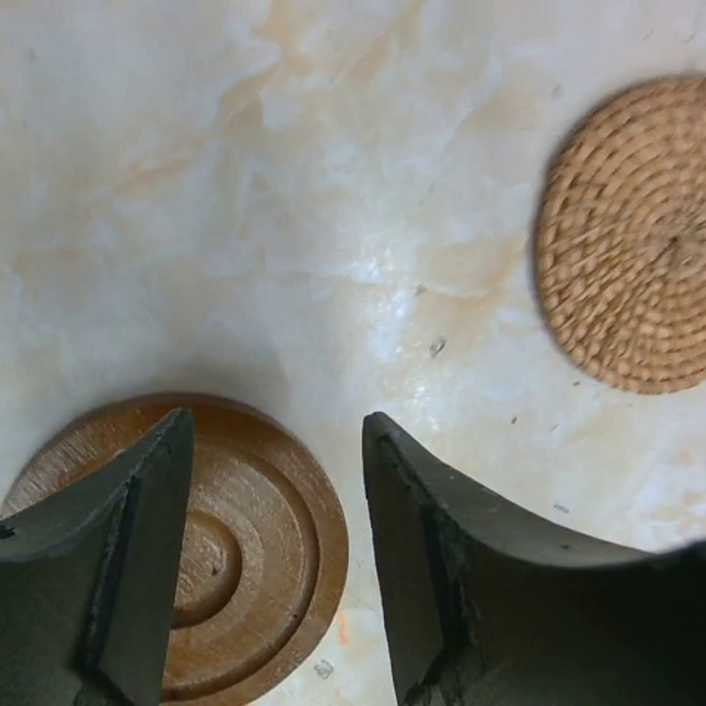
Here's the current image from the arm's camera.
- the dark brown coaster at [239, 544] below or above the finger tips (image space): Below
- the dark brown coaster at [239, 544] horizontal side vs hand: Left
